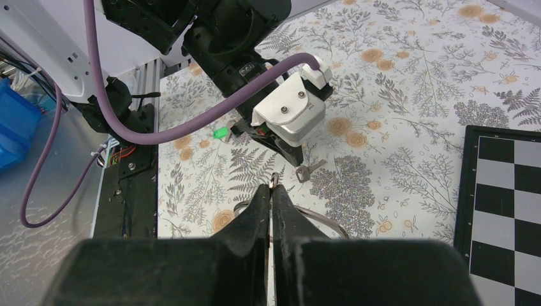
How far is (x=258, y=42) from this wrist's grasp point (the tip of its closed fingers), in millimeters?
165

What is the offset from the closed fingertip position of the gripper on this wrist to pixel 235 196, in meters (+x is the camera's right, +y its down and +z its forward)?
(-0.058, 0.045, 0.287)

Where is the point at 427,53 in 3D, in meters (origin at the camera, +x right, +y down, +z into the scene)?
(0.276, -0.183, 0.488)

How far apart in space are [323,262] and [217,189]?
436 millimetres

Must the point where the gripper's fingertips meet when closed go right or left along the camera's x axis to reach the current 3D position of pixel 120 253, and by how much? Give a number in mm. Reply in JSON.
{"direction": "left", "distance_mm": 18}

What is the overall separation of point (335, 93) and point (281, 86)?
288 mm

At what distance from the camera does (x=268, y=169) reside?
447 millimetres

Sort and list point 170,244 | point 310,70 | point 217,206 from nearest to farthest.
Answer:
point 170,244 → point 310,70 → point 217,206

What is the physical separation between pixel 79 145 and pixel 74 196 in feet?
0.522

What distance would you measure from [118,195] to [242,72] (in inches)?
14.85

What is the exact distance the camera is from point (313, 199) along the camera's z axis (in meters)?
0.394

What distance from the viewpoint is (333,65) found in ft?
1.781

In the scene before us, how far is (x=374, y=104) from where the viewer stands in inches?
18.06

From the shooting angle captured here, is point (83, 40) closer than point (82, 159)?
No

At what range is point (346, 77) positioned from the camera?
51.5cm

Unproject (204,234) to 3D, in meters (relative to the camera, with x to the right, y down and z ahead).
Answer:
(-0.103, 0.117, 0.413)

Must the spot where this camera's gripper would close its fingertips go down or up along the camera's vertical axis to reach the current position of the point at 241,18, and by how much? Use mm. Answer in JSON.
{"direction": "up", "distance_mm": 136}

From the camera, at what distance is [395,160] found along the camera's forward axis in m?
0.390

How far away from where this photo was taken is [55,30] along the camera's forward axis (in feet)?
1.282

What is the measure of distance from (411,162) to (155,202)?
414 millimetres

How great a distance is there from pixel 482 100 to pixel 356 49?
244mm

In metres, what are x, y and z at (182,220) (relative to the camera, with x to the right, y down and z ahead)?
(-0.145, 0.102, 0.440)

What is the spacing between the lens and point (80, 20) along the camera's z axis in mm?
667

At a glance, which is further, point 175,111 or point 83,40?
point 83,40

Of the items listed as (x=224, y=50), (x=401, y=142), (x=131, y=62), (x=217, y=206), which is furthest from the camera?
(x=131, y=62)

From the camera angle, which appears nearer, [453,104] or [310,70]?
[310,70]

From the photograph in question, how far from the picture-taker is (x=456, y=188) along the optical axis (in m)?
0.344
